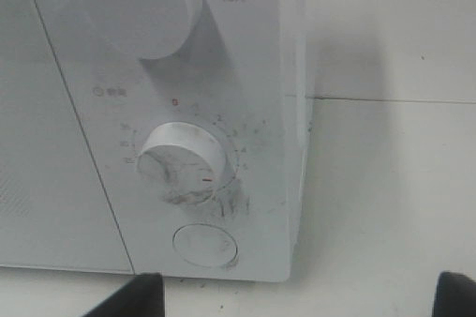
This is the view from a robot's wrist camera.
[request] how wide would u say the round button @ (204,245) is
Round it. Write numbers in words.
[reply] Four centimetres
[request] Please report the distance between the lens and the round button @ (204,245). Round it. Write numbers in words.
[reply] Twenty-six centimetres
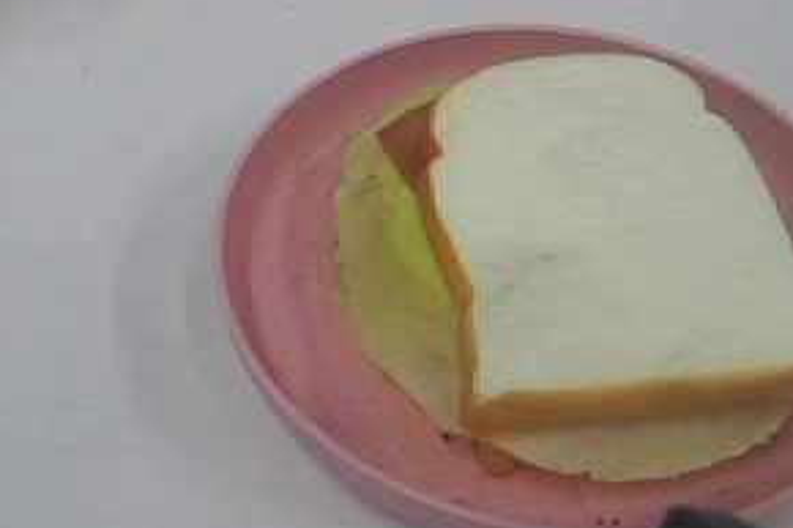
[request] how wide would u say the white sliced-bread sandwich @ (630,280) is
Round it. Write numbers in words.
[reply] Ten centimetres
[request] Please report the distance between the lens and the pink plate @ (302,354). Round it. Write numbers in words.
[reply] Forty-four centimetres
